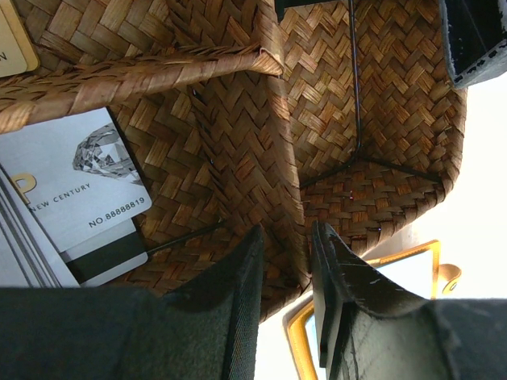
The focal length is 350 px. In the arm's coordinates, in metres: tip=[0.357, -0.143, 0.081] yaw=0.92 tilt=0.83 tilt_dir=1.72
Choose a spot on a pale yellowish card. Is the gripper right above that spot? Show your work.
Pale yellowish card: pixel (9, 13)
Where the gripper would land: (291, 231)
Offset right in the picture ≈ -0.081 m
Offset up in the picture ≈ 0.084 m
Picture right, in the arm's axes = (cos(yaw), sin(yaw)) = (cos(0.92), sin(0.92)) = (0.606, 0.796)
Picture up, in the arm's axes = (-sin(yaw), cos(yaw)) = (-0.796, 0.606)
Move = offset right * picture right + offset up * picture up = -0.081 * (0.606, 0.796) + 0.084 * (-0.796, 0.606) = (-0.116, -0.014) m
Goal = tip + move = (0.357, -0.143) + (-0.116, -0.014) = (0.241, -0.157) m
Distance to move = sqrt((-0.116)^2 + (-0.014)^2) = 0.117 m
Lined up (within 0.02 m)? 0.117 >= 0.02, so no
